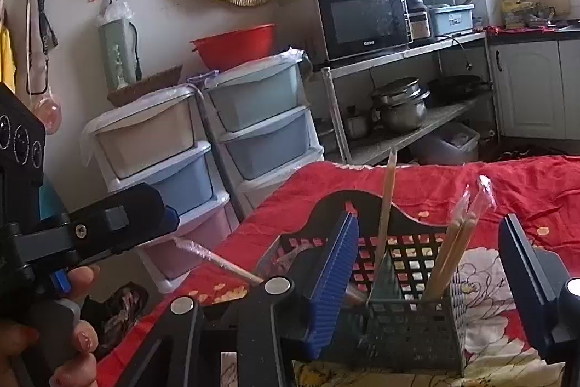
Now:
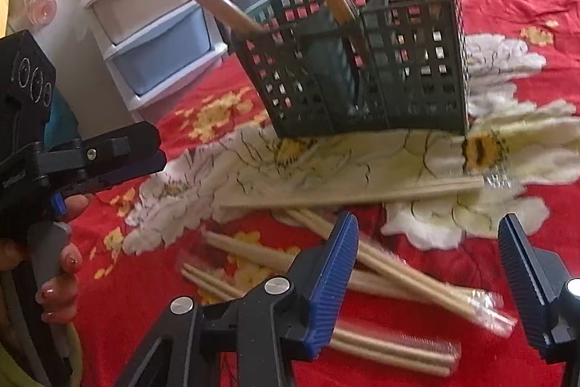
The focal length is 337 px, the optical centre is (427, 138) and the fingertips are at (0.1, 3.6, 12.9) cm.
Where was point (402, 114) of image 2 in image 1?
[408, 359]
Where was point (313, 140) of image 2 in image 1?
[330, 371]
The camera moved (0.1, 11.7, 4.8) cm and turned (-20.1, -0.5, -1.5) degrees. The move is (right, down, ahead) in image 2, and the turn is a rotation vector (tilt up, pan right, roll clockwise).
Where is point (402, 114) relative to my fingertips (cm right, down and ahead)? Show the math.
Match in image 1: (408, 359)
Lens distortion: too large to triangulate
Depth by eye ≈ 25.4 cm
Right of the camera = (x - centre x) · depth / focal length = (402 - 427) · 25.4 / 337 = -1.9 cm
Down from the camera = (y - centre y) · depth / focal length = (114 - 138) · 25.4 / 337 = -1.8 cm
Offset = (right, down, depth) - fingertips = (-1.9, -1.8, 25.4) - (0.1, 3.6, 12.9) = (-2.0, -5.4, 12.5) cm
Between the fingers? no
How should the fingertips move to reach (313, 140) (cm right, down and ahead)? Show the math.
Match in image 1: (330, 371)
Lens distortion: too large to triangulate
Depth by eye ≈ 26.5 cm
Right of the camera ≈ -9.4 cm
Down from the camera ≈ 0.1 cm
Offset = (right, down, depth) - fingertips = (-9.4, 0.1, 26.5) - (0.1, 3.6, 12.9) = (-9.5, -3.5, 13.6) cm
Between the fingers? no
